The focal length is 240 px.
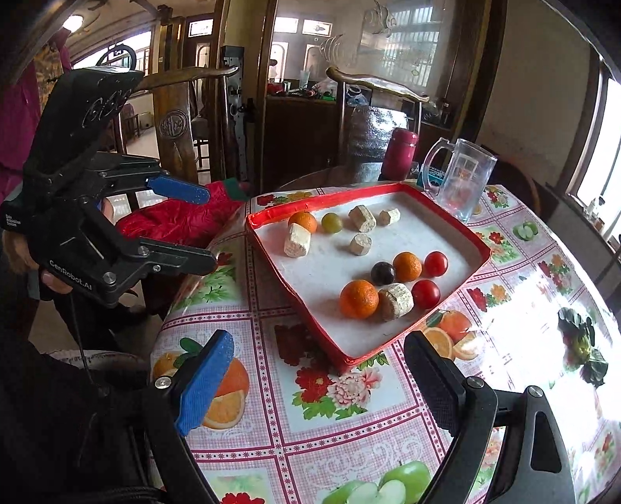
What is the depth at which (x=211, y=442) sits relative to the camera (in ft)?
0.408

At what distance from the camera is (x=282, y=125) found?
1116 mm

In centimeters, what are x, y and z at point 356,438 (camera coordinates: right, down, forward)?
(3.3, 13.9, 13.8)

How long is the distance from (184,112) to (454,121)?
1.598 m

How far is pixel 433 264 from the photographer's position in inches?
10.48

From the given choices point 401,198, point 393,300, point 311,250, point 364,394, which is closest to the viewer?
point 364,394

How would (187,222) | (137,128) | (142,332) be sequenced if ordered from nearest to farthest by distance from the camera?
(187,222), (142,332), (137,128)

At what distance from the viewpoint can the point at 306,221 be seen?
283mm

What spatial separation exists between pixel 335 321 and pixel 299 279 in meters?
0.060

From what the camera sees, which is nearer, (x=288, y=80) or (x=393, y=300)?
(x=393, y=300)

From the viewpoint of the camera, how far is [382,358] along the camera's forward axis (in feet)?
0.634

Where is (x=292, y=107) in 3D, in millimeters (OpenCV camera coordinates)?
(-96, -724, 1049)

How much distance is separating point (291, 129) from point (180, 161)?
2.145 feet

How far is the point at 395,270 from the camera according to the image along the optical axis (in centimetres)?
25.9

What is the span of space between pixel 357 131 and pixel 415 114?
1.028 feet

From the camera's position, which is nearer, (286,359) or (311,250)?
(286,359)

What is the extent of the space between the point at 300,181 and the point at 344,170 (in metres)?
0.144

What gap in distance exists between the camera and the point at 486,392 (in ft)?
0.185

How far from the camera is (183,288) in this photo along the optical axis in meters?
0.240

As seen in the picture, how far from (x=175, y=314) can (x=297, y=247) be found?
0.482ft

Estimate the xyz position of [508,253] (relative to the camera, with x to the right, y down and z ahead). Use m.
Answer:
(0.372, -0.003, 0.342)

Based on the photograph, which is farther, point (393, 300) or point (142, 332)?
point (142, 332)

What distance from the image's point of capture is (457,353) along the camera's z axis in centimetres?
19.9
